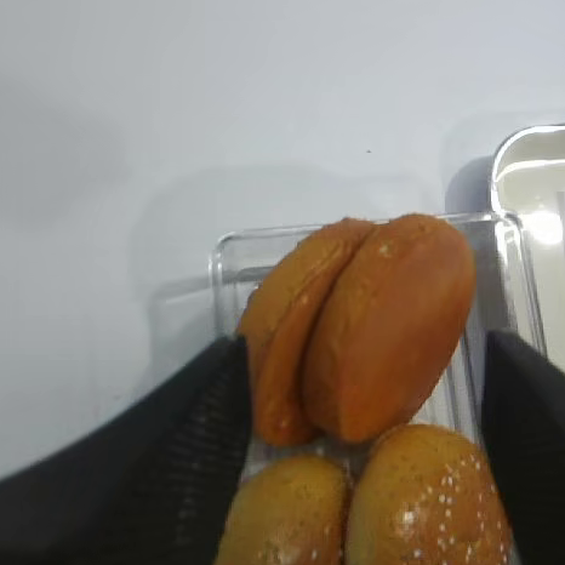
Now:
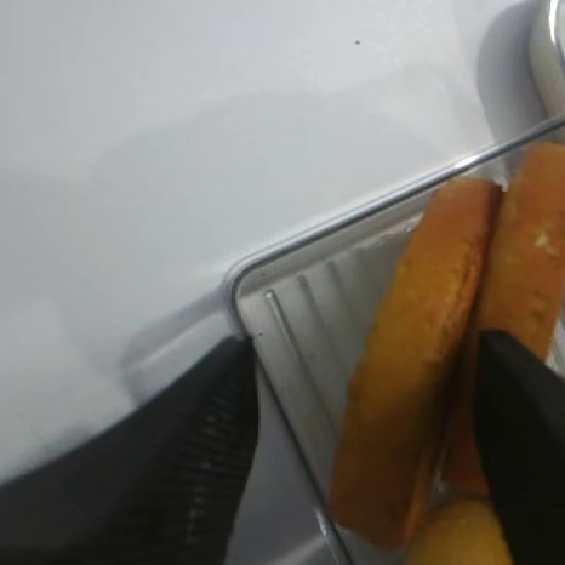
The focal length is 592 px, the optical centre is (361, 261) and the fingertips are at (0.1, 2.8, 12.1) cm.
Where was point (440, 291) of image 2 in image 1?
[315, 256]
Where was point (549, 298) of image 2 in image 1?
[374, 279]
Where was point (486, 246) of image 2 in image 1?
[355, 249]
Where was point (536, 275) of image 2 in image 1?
[371, 266]
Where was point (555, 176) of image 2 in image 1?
[411, 223]
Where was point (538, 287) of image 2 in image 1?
[370, 272]
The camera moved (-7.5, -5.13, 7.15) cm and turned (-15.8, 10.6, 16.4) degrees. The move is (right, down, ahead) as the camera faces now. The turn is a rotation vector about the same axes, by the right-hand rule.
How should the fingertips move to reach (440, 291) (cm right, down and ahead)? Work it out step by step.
Match in image 1: (315, 256)
Lens distortion: small
Corrected for the turn = (315, 256) rotated by (15.8, -10.6, -16.4) degrees = (175, 118)
Parallax in x = 175 - 440 = -265 px
Pixels from centre = 175 - 361 = -186 px
Depth = (focal length * move right - pixels from centre * move ahead) / parallax = (592 * (-7.5) - (-186) * 7.15) / (-265) = (-4440 - (-1329.9)) / (-265) = -3110.1 / (-265) = 11.7 cm
Right of the camera = (x - centre x) * depth / focal length = (440 - 361) * 11.7 / 592 = 1.6 cm
Down from the camera = (y - centre y) * depth / focal length = (291 - 261) * 11.7 / 592 = 0.6 cm
Offset = (right, down, depth) - fingertips = (1.6, 0.6, 11.7) - (0.1, 2.8, 12.1) = (1.5, -2.2, -0.4) cm
Would closing now pinch that exact spot? no
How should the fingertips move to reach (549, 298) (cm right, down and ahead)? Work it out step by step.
Match in image 1: (374, 279)
Lens distortion: small
Corrected for the turn = (374, 279) rotated by (15.8, -10.6, -16.4) degrees = (244, 125)
Parallax in x = 244 - 549 = -305 px
Pixels from centre = 244 - 361 = -117 px
Depth = (focal length * move right - pixels from centre * move ahead) / parallax = (592 * (-7.5) - (-117) * 7.15) / (-305) = (-4440 - (-836.55)) / (-305) = -3603.45 / (-305) = 11.8 cm
Right of the camera = (x - centre x) * depth / focal length = (549 - 361) * 11.8 / 592 = 3.7 cm
Down from the camera = (y - centre y) * depth / focal length = (298 - 261) * 11.8 / 592 = 0.7 cm
Offset = (right, down, depth) - fingertips = (3.7, 0.7, 11.8) - (0.1, 2.8, 12.1) = (3.6, -2.1, -0.3) cm
Would closing now pinch that exact spot? no
